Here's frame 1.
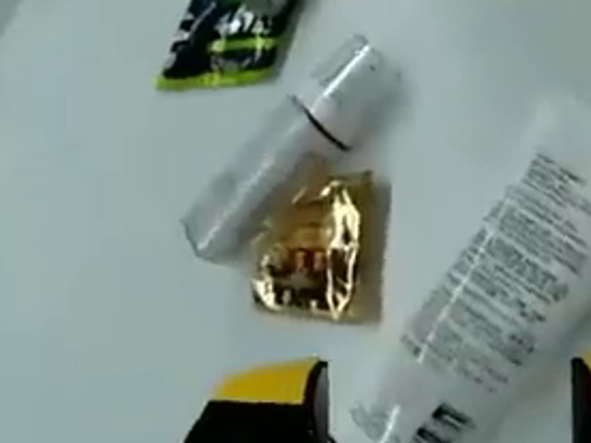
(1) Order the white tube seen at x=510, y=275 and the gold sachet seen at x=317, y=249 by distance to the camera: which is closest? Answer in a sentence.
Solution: It's the white tube.
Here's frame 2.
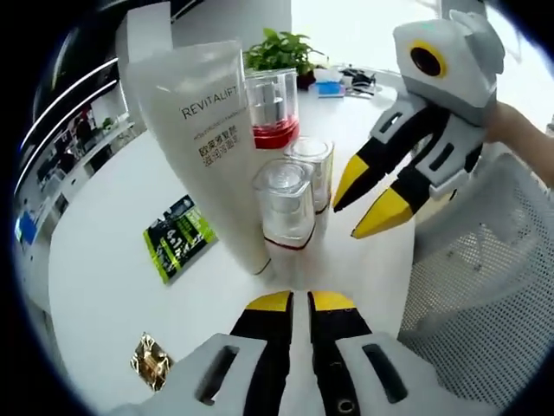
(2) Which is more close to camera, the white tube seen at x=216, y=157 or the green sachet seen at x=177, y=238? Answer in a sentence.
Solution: The white tube is nearer the lens.
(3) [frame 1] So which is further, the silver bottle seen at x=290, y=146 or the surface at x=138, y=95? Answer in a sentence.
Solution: The surface at x=138, y=95 is the farther one.
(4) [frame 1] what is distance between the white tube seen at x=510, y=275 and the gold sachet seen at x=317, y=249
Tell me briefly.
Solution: Just about 8.9 centimetres.
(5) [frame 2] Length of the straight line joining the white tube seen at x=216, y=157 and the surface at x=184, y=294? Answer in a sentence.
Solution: They're about 16.7 centimetres apart.
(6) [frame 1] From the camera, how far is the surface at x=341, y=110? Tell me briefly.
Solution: Estimated at 18.8 centimetres.
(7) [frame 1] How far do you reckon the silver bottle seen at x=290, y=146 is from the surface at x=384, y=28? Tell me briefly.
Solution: Somewhere around 8.2 centimetres.
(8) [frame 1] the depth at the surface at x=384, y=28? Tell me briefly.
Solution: Estimated at 21.1 centimetres.
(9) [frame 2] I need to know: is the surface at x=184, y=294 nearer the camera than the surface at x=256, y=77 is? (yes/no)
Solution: no
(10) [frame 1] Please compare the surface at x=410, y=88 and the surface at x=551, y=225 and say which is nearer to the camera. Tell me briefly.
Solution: Looks like the surface at x=551, y=225.
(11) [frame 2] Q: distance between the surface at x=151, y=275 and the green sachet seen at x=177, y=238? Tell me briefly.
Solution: Roughly 6.4 centimetres in a straight line.
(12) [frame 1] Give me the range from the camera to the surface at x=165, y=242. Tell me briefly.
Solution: About 26.7 centimetres from the camera.
